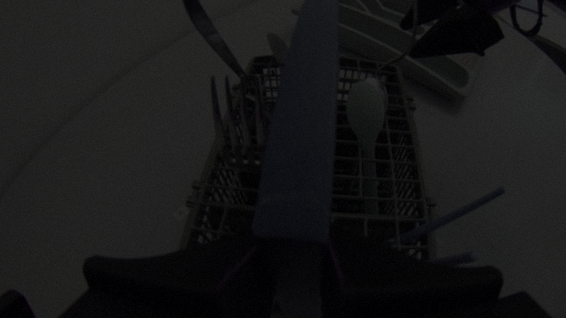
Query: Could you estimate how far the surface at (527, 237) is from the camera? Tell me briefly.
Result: About 22.5 cm.
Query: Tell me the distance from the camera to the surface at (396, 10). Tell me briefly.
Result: About 55.9 cm.
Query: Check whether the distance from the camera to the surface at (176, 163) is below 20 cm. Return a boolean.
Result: false
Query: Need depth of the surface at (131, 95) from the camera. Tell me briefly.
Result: Around 44.1 cm.
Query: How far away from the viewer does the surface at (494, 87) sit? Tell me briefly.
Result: Estimated at 39.0 cm.
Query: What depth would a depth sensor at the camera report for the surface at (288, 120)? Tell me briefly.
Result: 8.7 cm from the camera.
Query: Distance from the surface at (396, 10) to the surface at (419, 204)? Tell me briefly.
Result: The distance is about 60.4 cm.
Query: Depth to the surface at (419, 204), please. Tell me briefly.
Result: Approximately 15.6 cm.
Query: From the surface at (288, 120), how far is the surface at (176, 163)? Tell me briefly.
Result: Just about 29.2 cm.
